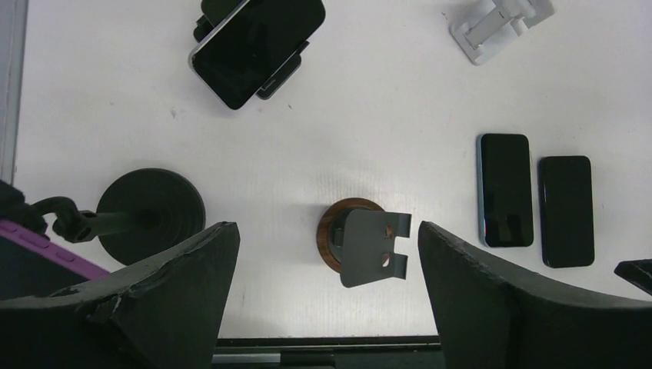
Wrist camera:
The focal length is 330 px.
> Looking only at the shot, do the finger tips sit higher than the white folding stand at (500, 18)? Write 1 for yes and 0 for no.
0.
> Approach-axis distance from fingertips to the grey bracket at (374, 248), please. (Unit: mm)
About 75 millimeters, forward only.
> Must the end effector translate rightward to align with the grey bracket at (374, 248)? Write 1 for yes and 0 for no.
1
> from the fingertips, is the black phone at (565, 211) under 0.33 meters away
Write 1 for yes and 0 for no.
0
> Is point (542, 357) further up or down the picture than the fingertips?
In the picture, point (542, 357) appears further down.
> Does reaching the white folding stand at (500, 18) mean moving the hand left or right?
Right!
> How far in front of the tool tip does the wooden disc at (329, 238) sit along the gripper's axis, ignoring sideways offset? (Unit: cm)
Looks like 12.1 centimeters.
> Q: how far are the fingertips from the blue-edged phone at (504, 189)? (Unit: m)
It's 0.353 meters.
